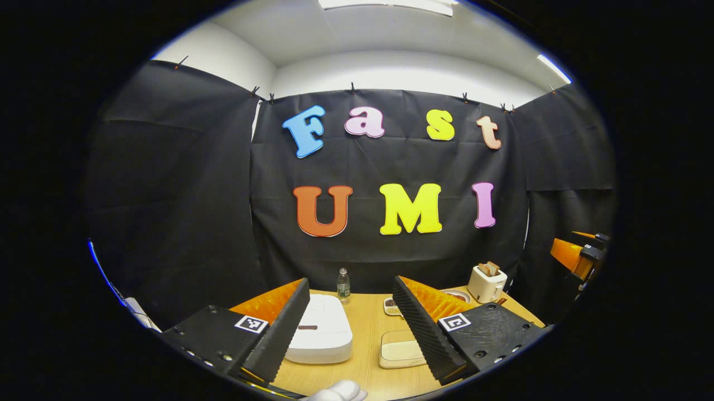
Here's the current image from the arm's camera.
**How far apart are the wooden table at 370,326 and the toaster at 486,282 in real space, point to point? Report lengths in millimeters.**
491mm.

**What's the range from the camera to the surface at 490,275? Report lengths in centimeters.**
54.1cm.

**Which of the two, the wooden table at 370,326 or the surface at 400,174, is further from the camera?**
The surface at 400,174.

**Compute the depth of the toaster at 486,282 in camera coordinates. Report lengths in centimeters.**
50.6cm.

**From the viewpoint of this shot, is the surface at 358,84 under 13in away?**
Nope.

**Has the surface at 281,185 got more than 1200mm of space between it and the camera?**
Nope.

